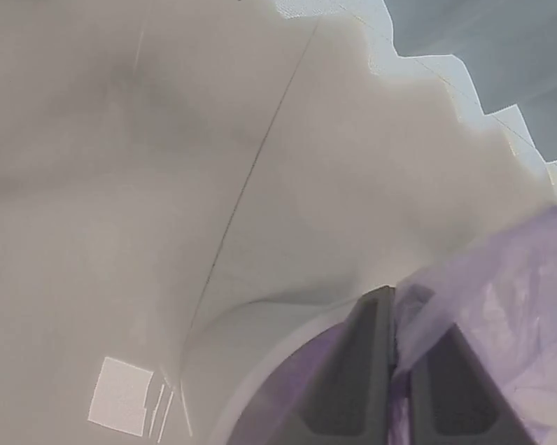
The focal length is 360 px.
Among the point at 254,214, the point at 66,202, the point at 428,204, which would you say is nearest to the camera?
the point at 66,202

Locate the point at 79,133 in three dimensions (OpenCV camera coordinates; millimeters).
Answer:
(-222, -83, 386)

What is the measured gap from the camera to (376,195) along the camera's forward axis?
1.699 ft

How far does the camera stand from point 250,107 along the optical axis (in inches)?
18.13

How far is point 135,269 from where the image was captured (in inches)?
15.77

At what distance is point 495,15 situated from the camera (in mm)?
404

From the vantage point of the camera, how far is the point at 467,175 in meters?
0.592

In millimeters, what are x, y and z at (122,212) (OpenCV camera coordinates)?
(-168, -4, 399)

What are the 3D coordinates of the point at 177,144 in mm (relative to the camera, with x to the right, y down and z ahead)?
(-119, -85, 425)

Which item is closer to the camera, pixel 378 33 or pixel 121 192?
pixel 121 192

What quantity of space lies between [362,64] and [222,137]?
0.264 m

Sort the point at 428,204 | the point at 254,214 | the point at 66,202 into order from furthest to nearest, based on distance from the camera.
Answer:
the point at 428,204
the point at 254,214
the point at 66,202

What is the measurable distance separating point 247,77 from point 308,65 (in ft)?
0.329

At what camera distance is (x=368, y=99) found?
53.1cm

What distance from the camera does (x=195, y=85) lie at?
17.17 inches

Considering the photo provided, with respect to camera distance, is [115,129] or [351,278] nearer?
[115,129]

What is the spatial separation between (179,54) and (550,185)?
2.692 feet

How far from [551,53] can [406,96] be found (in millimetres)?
263

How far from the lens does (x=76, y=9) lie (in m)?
0.384

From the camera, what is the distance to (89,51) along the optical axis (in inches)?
15.38

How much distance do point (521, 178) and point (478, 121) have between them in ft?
0.547

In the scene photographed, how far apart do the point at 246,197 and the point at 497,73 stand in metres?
0.488
